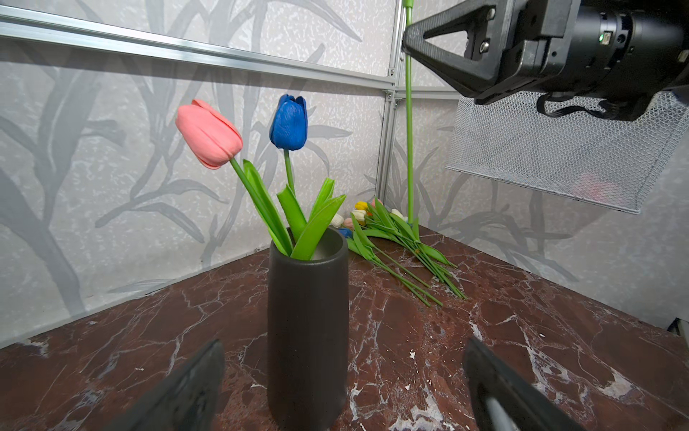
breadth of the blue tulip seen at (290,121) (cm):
3
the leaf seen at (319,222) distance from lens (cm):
20
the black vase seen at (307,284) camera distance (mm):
204
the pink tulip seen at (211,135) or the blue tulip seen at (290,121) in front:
pink tulip
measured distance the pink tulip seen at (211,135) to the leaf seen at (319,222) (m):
0.10
